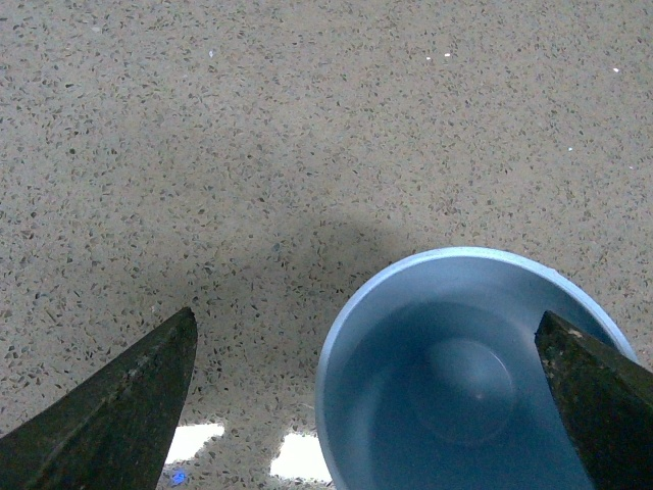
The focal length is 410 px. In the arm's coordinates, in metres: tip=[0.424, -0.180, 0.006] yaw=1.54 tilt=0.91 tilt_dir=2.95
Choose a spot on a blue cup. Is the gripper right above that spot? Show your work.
Blue cup: at (434, 395)
Where the gripper would land: (350, 335)
Gap right in the image ≈ 0.051 m
Gap up in the image ≈ -0.014 m
Image right, in the arm's axes = (cos(yaw), sin(yaw)) = (cos(1.54), sin(1.54)) = (0.031, 1.000)
Image up, in the arm's axes = (-sin(yaw), cos(yaw)) = (-1.000, 0.031)
Move = gap right × image right + gap up × image up = 0.051 × (0.031, 1.000) + (-0.014) × (-1.000, 0.031) = (0.016, 0.051) m
New position = tip + move = (0.424, -0.180) + (0.016, 0.051) = (0.440, -0.129) m
Length of the move = √(0.016² + 0.051²) = 0.053 m
Lined up (within 0.02 m)? 0.053 ≥ 0.02, so no
